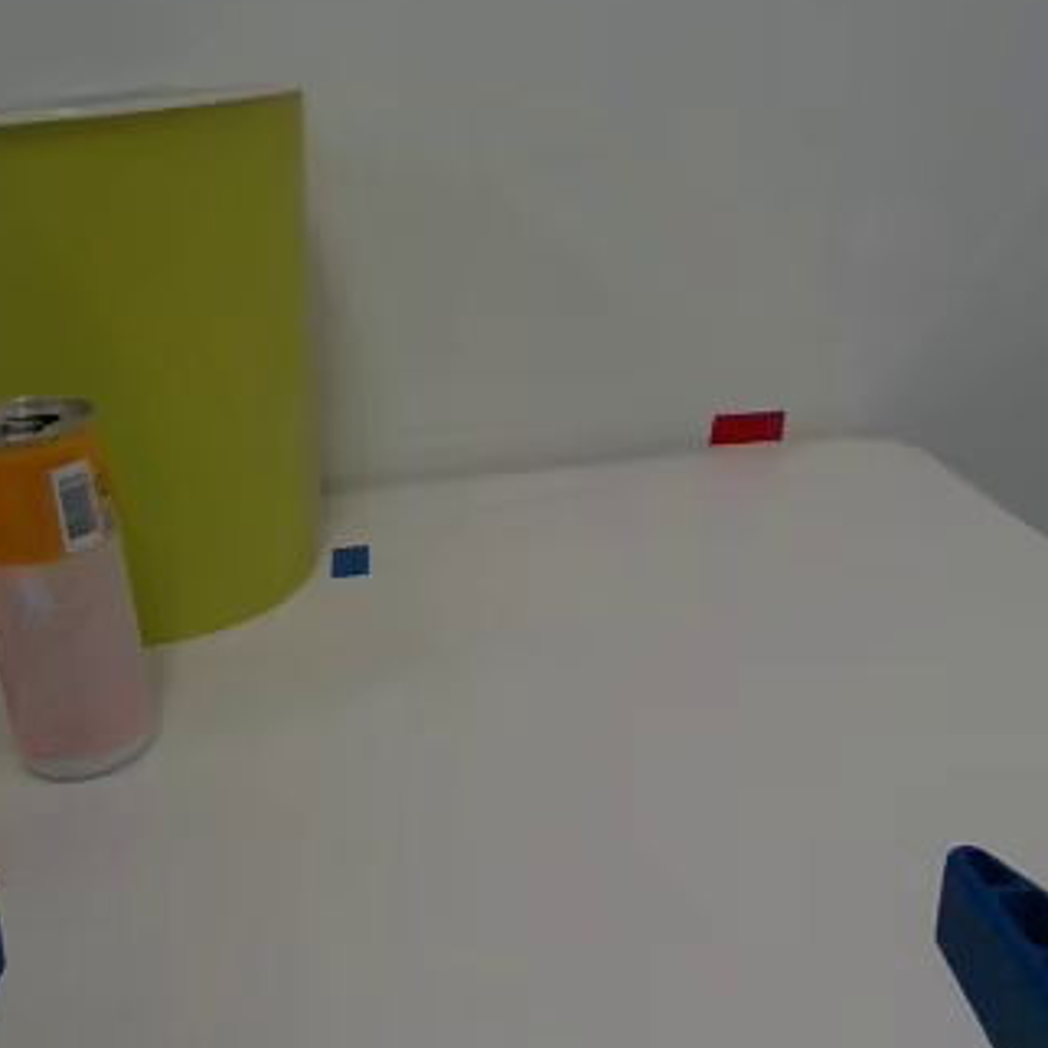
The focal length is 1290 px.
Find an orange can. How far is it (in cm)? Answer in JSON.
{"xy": [57, 582], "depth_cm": 44.1}
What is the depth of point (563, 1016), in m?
0.347
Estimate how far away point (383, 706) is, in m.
0.508
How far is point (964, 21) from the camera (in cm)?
67.5
